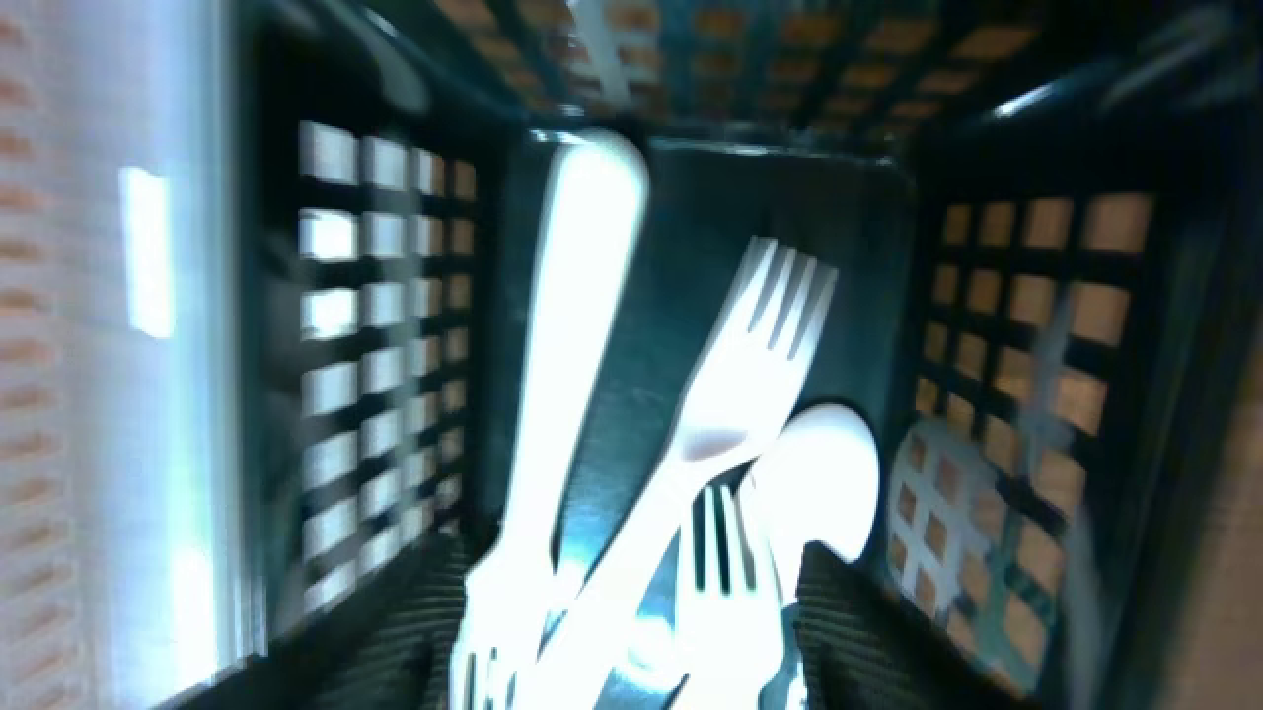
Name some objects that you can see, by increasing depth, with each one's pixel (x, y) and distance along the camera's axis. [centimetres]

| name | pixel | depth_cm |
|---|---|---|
| black plastic basket | [964, 168] | 12.6 |
| white plastic fork | [750, 375] | 14.9 |
| white plastic spoon | [819, 480] | 15.0 |
| white plastic fork | [731, 641] | 15.4 |

